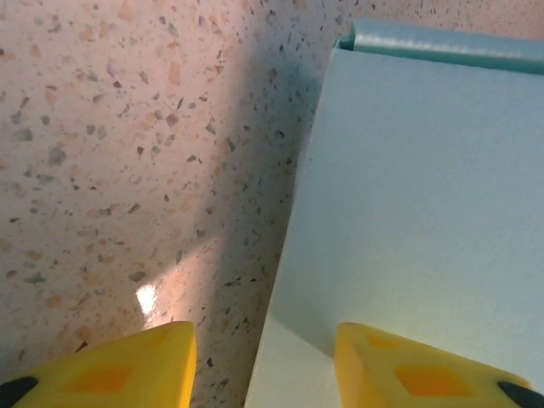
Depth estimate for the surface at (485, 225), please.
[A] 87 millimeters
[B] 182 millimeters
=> [A]
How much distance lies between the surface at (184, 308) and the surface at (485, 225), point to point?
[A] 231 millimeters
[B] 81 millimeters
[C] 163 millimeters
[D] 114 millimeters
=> [B]
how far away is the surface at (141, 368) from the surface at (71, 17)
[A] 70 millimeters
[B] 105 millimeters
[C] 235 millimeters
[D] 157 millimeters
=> [A]
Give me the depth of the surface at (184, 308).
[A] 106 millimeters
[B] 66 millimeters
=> [A]
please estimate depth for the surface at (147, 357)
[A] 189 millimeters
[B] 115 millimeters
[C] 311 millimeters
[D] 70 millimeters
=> [D]
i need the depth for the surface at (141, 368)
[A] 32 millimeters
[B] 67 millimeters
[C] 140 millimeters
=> [B]
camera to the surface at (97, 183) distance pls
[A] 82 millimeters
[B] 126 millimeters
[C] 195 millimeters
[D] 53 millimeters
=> [A]
